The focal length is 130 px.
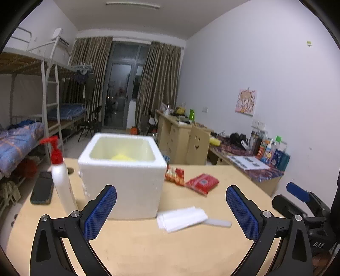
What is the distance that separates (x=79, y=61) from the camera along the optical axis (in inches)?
86.97

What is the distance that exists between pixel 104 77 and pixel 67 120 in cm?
160.5

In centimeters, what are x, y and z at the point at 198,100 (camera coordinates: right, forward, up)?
(53.1, 241.4, 92.0)

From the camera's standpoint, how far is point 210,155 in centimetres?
113.6

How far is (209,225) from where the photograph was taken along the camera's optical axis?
0.985 feet

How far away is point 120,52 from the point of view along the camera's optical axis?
2813 mm

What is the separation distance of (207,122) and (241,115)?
0.74 metres

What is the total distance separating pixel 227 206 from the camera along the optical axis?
15.27 inches

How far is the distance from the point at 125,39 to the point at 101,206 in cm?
419.1

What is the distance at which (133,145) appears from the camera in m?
0.38

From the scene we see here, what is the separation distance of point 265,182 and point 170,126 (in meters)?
2.04

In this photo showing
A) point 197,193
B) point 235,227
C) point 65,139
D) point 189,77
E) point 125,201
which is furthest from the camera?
point 189,77

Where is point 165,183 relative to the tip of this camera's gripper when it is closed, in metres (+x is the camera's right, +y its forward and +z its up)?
(-0.022, 0.331, -0.096)

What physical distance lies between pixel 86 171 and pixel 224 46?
2.42 meters

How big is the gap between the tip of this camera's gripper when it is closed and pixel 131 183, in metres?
0.14

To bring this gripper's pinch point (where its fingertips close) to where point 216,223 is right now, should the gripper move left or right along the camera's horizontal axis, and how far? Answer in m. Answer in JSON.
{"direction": "right", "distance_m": 0.127}

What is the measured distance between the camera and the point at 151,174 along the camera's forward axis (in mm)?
244

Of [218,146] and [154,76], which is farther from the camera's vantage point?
[154,76]

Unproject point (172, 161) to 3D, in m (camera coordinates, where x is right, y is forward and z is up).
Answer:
(0.022, 1.979, -0.218)

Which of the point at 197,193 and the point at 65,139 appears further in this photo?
the point at 65,139

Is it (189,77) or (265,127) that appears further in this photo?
(189,77)

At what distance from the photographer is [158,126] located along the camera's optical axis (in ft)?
9.64

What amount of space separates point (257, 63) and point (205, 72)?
50.00 inches

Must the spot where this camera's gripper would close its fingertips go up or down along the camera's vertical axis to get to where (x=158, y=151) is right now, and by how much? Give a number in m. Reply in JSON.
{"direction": "up", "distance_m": 0.026}

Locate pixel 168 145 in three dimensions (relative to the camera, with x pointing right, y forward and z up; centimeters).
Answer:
(-4.3, 216.0, 4.2)

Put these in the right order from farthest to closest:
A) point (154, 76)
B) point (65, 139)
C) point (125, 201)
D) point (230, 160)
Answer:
point (154, 76)
point (65, 139)
point (230, 160)
point (125, 201)

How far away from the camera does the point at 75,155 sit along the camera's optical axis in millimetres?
1791
